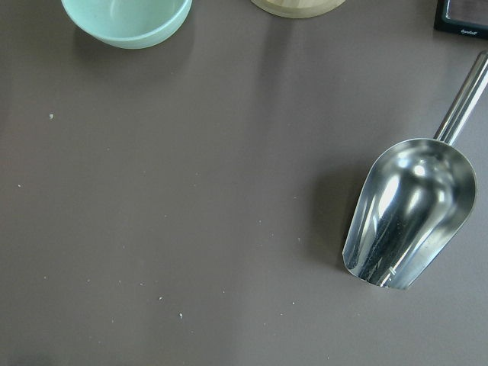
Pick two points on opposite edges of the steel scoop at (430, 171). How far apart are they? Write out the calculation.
Physical size ≈ 8.7 cm
Edge pixels: (397, 144), (472, 206)
Size in pixels = sqrt((472 - 397)^2 + (206 - 144)^2) = 97 px
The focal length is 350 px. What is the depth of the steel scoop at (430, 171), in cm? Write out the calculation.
Depth = focal length * physical size / size in pixels = 350 * 8.7 / 97 = 31.4 cm
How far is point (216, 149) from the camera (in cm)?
37.5
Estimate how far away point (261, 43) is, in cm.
38.7
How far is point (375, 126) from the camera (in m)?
0.371
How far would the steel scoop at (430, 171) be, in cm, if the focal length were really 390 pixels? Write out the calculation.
Depth = focal length * physical size / size in pixels = 390 * 8.7 / 97 = 35.0 cm
